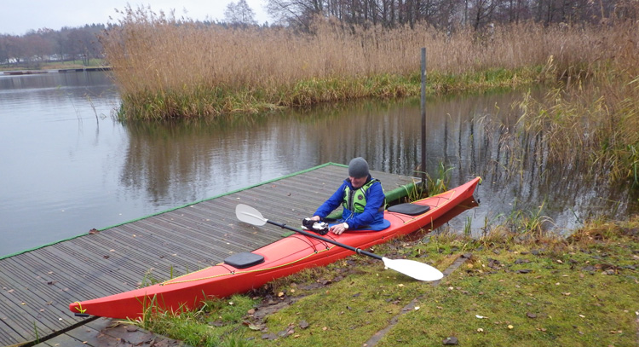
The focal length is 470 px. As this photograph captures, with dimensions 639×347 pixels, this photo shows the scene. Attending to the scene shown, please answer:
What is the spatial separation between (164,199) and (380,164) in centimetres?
353

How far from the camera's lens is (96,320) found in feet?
10.6

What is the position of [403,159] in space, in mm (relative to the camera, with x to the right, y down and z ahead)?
(1469, -239, 8172)

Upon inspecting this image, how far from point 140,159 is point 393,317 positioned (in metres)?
7.18

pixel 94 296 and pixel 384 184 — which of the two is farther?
pixel 384 184

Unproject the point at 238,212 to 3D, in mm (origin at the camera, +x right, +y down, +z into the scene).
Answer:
(-852, 410, 4887)

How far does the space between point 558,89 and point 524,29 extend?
11.9 m

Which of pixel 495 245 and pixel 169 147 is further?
pixel 169 147

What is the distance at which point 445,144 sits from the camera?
8.98 m

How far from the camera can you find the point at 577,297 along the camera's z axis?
9.66 ft

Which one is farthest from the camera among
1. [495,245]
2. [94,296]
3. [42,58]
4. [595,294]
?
[42,58]

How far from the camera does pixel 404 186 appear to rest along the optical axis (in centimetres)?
644

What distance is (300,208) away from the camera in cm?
555

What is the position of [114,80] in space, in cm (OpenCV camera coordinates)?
(-561, -254, 1277)

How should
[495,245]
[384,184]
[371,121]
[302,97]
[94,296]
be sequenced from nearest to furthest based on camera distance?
[94,296] → [495,245] → [384,184] → [371,121] → [302,97]

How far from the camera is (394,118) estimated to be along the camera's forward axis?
11953 mm

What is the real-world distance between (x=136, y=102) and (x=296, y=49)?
500 centimetres

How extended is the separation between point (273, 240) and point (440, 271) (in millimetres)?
1708

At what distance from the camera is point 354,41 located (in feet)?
50.7

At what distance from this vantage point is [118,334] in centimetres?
304

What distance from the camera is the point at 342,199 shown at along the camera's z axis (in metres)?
4.62

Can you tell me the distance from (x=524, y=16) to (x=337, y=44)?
1861 centimetres

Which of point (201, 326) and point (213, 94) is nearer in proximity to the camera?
point (201, 326)
